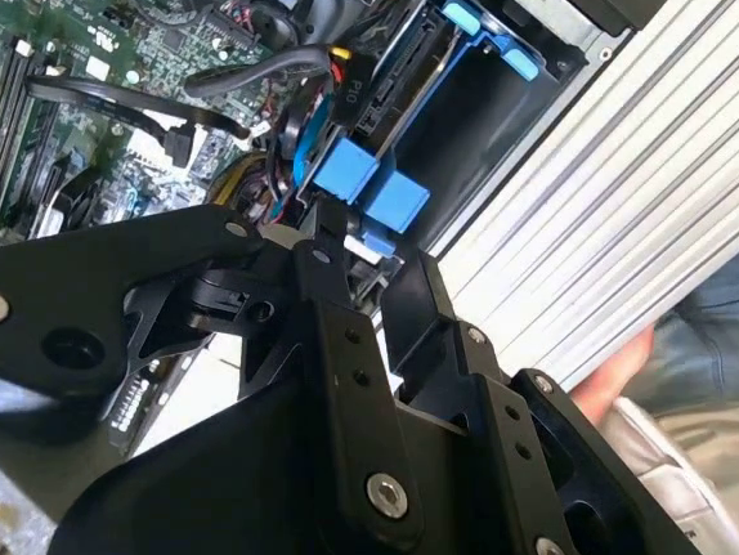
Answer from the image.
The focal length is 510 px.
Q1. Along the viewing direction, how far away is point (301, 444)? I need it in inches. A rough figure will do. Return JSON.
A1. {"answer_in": 3}

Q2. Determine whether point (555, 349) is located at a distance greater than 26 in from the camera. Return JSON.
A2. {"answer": false}

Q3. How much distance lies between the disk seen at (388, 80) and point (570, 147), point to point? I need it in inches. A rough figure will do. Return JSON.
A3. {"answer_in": 9}

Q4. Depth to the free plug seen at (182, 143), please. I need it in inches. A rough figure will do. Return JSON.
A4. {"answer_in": 7}

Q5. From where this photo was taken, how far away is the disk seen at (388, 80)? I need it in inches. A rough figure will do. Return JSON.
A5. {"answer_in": 9}

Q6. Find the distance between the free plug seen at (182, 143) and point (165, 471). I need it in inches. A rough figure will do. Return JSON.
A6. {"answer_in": 6}

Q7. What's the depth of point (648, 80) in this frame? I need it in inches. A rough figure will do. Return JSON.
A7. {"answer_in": 15}

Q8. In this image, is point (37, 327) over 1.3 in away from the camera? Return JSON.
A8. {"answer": true}

